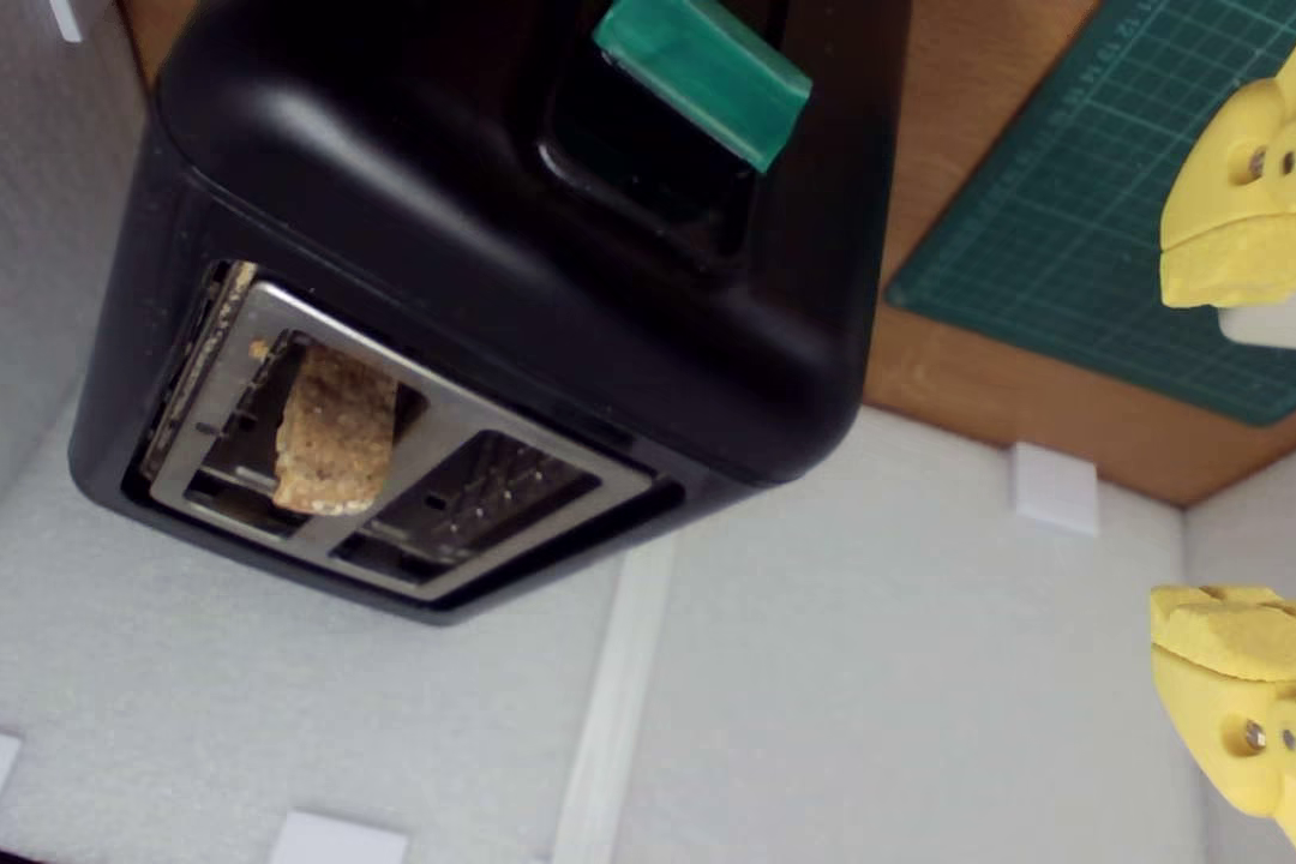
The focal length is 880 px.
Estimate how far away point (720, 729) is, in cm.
61.6
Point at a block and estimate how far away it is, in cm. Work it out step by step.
Pixel: (1053, 475)
Edge pixels: (1012, 475), (1097, 501)
Apparent size = √((1097 − 1012)² + (501 − 475)²) = 89 px
Real size ≈ 7.7 cm
Depth = focal length × real size ÷ apparent size = 880 × 7.7 ÷ 89 = 76.1 cm
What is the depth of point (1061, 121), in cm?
50.2
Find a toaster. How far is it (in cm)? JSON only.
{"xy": [435, 205], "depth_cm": 23.7}
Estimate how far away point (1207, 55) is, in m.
0.454
